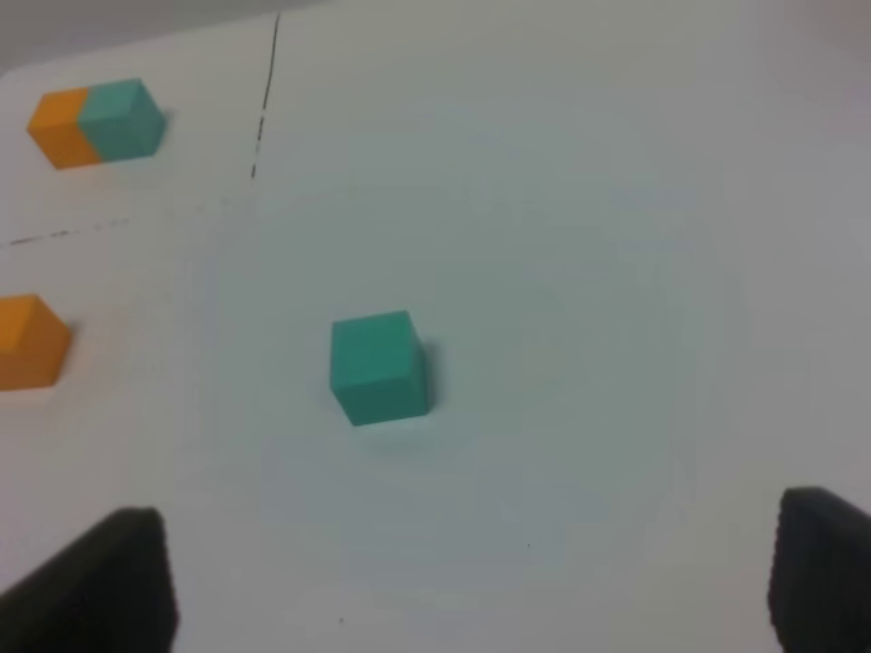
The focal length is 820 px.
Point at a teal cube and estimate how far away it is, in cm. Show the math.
Position in the image: (379, 367)
Edges: (370, 316), (385, 420)
Size in pixels = sqrt((385 - 370)**2 + (420 - 316)**2) = 105 px
Real size ~ 5.4 cm
Distance from the camera = focal length * real size / size in pixels = 820 * 5.4 / 105 = 42.2 cm
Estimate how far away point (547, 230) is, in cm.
48.5
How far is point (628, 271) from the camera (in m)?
0.454
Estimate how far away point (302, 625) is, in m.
0.365
